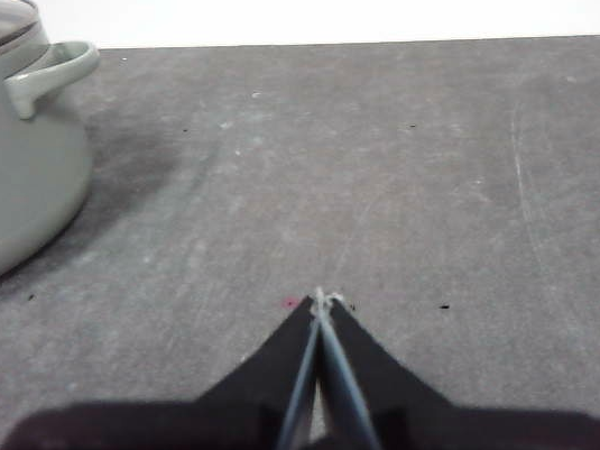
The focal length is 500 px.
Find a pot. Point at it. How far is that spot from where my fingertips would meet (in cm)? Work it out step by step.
Where the fingertips would meet: at (324, 307), depth ≈ 13.4 cm
Pot: at (26, 159), depth ≈ 29.6 cm
Forward = object depth − fingertip depth = 29.6 − 13.4 = 16.2 cm
Right of the fingertips ≈ -17.4 cm
Down from the fingertips ≈ -5.5 cm
Straight-line distance = √(forward² + right² + down²) = √(16.2² + (-17.4)² + (-5.5)²) = 24.4 cm
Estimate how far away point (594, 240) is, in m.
0.330
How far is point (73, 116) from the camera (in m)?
0.336
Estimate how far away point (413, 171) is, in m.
0.414
